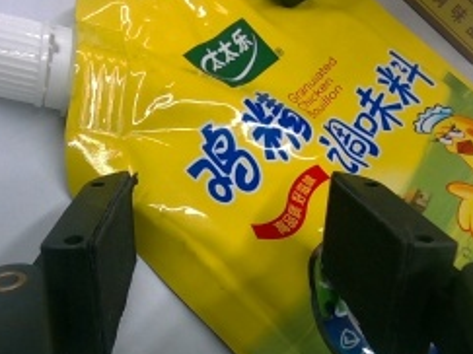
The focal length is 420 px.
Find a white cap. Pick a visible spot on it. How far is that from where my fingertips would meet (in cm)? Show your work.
Where the fingertips would meet: pixel (222, 209), depth ≈ 10.8 cm
White cap: pixel (24, 45), depth ≈ 10.4 cm
Forward = object depth - fingertip depth = 10.4 - 10.8 = -0.4 cm
Right of the fingertips ≈ -4.9 cm
Down from the fingertips ≈ -4.1 cm
Total distance = √(forward² + right² + down²) = √((-0.4)² + (-4.9)² + (-4.1)²) = 6.4 cm
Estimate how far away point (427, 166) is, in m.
0.14
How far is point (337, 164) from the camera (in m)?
0.12
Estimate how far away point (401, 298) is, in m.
0.08
